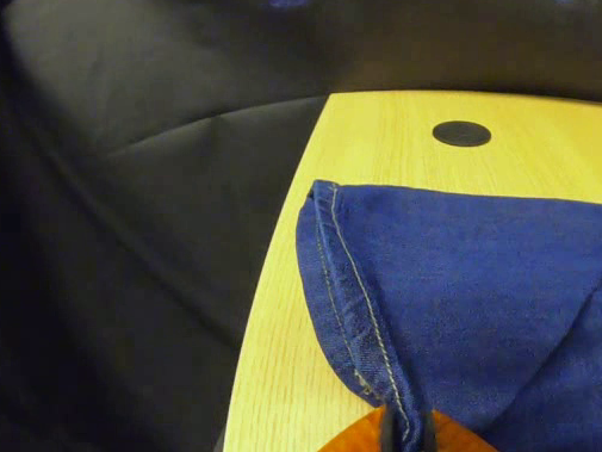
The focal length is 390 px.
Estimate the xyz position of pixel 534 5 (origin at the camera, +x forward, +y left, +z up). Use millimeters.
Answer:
(301, -225, 295)

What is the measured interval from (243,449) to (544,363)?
124mm

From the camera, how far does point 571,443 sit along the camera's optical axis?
85mm

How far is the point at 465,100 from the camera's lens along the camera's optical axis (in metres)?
0.396

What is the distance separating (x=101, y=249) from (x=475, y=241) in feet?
1.665

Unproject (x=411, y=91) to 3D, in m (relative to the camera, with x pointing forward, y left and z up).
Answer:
(0.435, -0.125, 0.193)

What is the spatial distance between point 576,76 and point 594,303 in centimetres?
39.5

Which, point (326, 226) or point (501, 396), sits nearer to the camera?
point (501, 396)

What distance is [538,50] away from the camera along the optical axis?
34.4 cm

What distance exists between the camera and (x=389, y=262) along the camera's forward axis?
183mm

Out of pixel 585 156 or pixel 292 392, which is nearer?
pixel 292 392

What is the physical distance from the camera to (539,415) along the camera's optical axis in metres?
0.099

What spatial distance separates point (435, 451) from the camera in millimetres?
90

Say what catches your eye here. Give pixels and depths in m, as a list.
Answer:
- blue jeans (564, 309): 0.132 m
- yellow wooden table (492, 160): 0.275 m

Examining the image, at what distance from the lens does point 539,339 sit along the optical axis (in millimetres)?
125

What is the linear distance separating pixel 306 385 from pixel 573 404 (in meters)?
0.105

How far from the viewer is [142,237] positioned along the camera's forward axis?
0.575 meters

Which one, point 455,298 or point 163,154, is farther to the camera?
point 163,154
